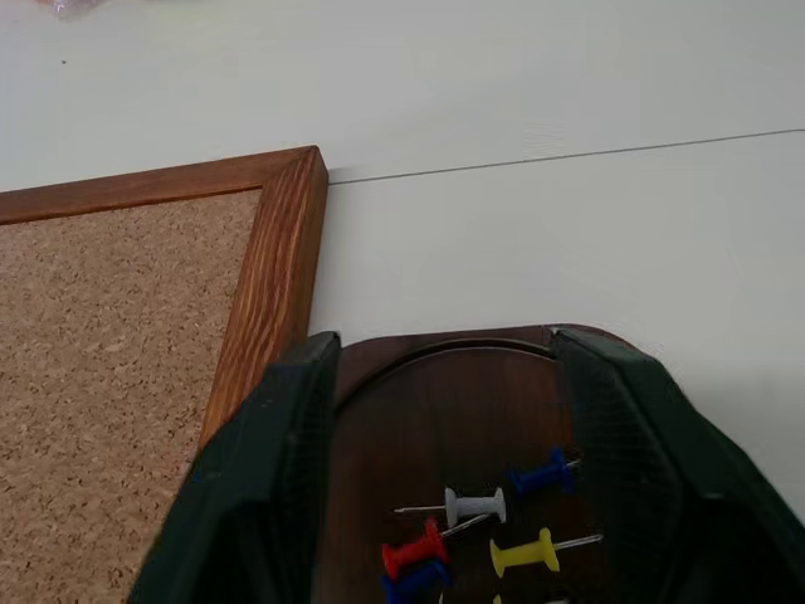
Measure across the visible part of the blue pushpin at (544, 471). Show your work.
Real span ≈ 1.4 cm
Endpoints: (509, 474), (571, 469)
Span in pixels = √((571 - 509)² + (474 - 469)²) = 62 px
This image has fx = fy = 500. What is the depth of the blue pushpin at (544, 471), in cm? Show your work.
Distance = focal length × real span / span in pixels = 500 × 1.4 / 62 = 11.3 cm
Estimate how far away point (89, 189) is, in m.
0.196
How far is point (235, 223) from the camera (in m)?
0.173
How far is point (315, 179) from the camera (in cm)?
17.6
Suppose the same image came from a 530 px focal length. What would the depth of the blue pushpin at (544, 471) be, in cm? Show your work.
Distance = focal length × real span / span in pixels = 530 × 1.4 / 62 = 12.0 cm
